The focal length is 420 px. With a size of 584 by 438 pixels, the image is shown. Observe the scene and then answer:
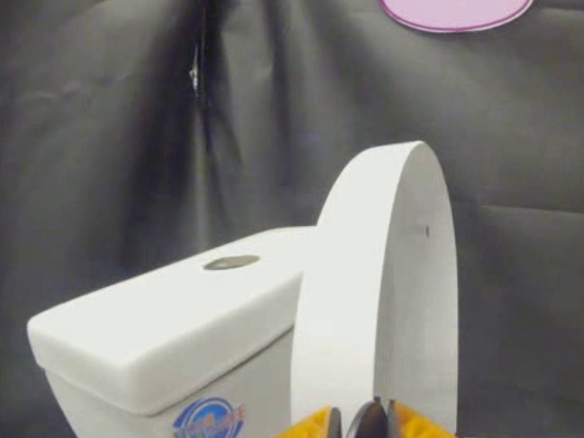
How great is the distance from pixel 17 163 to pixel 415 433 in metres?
0.546

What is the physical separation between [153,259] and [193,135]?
0.785 ft

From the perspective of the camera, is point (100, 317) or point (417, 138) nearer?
point (100, 317)

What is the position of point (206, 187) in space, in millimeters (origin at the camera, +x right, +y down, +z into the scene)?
(-137, -57, 660)

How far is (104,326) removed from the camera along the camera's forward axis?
213 millimetres

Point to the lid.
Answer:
[379, 287]

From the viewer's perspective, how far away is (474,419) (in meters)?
0.680

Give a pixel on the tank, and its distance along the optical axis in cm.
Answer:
[172, 326], 20.5 cm

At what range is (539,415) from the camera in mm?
608

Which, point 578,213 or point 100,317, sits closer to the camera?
point 100,317

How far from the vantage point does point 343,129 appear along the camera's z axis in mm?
738

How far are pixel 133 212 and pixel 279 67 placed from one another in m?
0.396

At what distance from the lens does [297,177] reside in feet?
2.503

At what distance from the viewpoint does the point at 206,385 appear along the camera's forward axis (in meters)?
0.202

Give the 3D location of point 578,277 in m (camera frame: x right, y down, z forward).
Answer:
(0.452, 0.100, 0.558)

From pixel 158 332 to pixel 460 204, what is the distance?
0.574 metres

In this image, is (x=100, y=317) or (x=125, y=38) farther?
(x=125, y=38)

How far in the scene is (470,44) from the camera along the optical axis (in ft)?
2.012

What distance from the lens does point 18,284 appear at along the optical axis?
1.495ft
